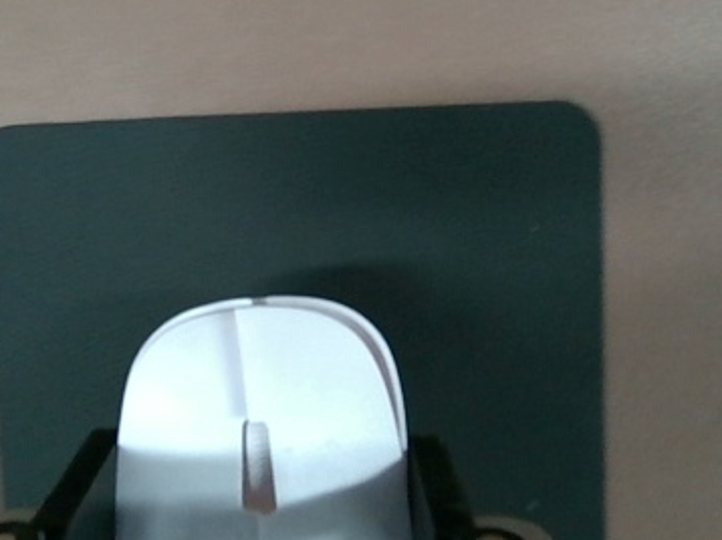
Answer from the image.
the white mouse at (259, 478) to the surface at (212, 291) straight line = 7.2 cm.
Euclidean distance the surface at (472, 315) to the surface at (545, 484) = 5.0 cm.
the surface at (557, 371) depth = 21.2 cm.
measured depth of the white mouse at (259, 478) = 14.2 cm.
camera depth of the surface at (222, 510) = 14.2 cm.
